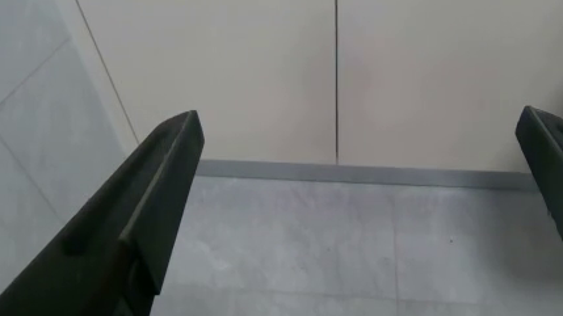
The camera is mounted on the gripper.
**Assess if the surface at (x=301, y=264) is at a larger distance from the camera than the surface at (x=420, y=39). True or false?**
true

**If I'm looking through this camera, how far away is the cabinet doors at (x=327, y=32) in mm? Use a full sentence.**
The cabinet doors at (x=327, y=32) is at a depth of 660 mm.

**i need the depth for the surface at (x=315, y=199)
(in mm) Use a full sentence.**
The surface at (x=315, y=199) lies at roughly 978 mm from the camera.

**How far back from the lens is the surface at (x=63, y=80) in mm? Use a full sentence.**
From the viewpoint of this photo, the surface at (x=63, y=80) is 741 mm away.

